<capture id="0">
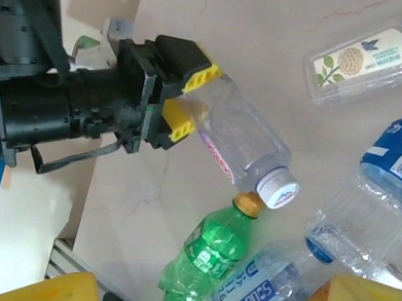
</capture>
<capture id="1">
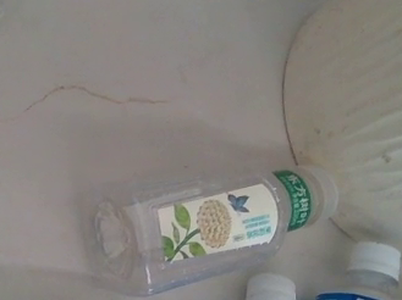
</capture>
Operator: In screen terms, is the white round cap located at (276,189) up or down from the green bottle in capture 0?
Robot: up
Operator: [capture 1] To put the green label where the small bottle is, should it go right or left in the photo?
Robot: left
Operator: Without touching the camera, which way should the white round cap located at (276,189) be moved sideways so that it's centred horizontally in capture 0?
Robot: left
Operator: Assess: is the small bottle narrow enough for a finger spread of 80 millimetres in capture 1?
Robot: yes
